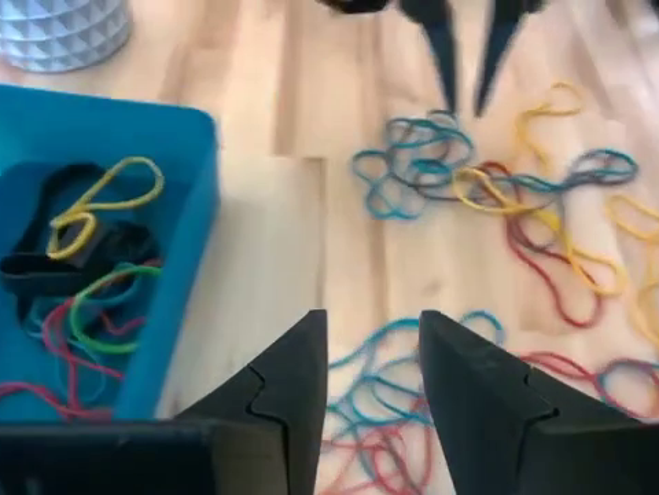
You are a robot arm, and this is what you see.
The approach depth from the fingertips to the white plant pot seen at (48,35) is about 296 mm.
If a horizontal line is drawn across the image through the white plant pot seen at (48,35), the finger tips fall below it.
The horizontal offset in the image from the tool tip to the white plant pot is 242 mm to the left.
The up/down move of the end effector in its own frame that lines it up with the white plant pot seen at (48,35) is 99 mm up.
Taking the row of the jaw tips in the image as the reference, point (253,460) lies below it.
